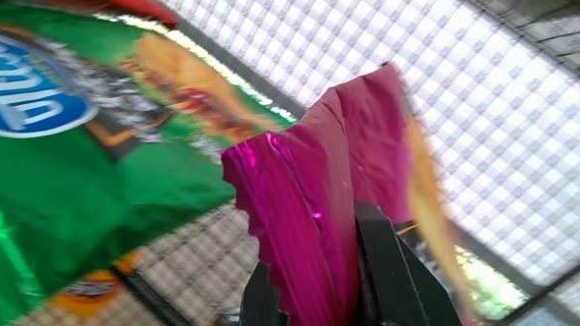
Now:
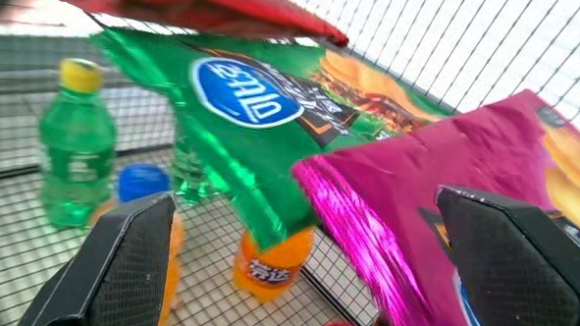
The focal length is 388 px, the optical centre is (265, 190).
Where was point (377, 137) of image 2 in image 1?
[192, 143]
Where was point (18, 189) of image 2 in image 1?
out of view
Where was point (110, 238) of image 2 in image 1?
on the gripper
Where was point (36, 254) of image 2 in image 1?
out of view
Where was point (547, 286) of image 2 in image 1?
on the gripper
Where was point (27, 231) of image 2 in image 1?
out of view
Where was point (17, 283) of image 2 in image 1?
out of view
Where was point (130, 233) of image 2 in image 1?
on the gripper
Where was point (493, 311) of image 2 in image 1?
on the gripper
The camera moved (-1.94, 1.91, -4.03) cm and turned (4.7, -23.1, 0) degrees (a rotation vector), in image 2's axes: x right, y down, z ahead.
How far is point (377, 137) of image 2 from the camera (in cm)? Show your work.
Same point in image 1: (192, 143)
Lens distortion: small
Without the rotation = (192, 143) rotated by (-4.7, 23.1, 0) degrees = (351, 175)
Disparity in y = 175 - 137 = 38 px
Pixels from centre = 175 - 190 = -15 px
Depth = (focal length · move down - pixels from centre · move ahead) / disparity = (388 · 1.91 - (-15) · (-4.03)) / 38 = (741.08 - 60.45) / 38 = 680.63 / 38 = 17.9 cm
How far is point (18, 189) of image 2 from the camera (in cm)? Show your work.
Same point in image 1: out of view, so can't triangulate
Estimated depth ≈ 39.9 cm
